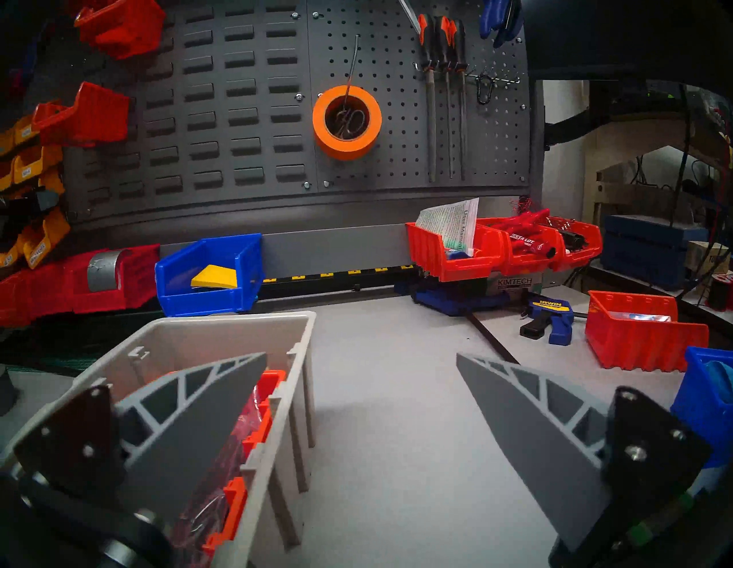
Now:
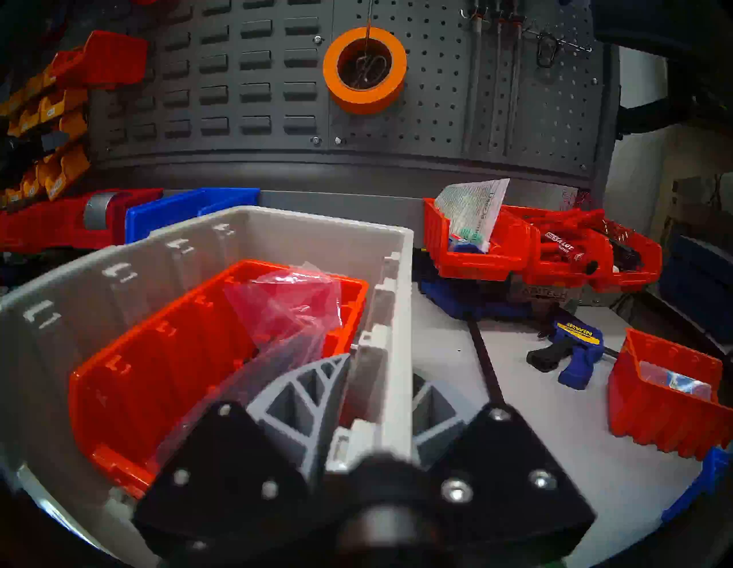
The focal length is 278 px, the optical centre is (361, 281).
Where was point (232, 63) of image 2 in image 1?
[221, 120]
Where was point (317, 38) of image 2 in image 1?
[299, 95]
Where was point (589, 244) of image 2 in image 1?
[545, 236]
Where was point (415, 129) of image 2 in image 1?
[389, 167]
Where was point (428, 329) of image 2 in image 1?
[438, 328]
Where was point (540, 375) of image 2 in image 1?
[534, 342]
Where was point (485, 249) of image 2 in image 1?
[470, 254]
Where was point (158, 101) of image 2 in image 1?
[143, 158]
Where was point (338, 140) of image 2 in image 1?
[326, 183]
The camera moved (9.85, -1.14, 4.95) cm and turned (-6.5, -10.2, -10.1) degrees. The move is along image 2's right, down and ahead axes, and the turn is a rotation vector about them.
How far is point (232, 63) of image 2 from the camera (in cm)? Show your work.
Same point in image 1: (221, 120)
Lens distortion: too large to triangulate
Depth ≈ 38.7 cm
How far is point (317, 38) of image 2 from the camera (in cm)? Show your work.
Same point in image 1: (299, 95)
Lens distortion: too large to triangulate
Depth ≈ 37.0 cm
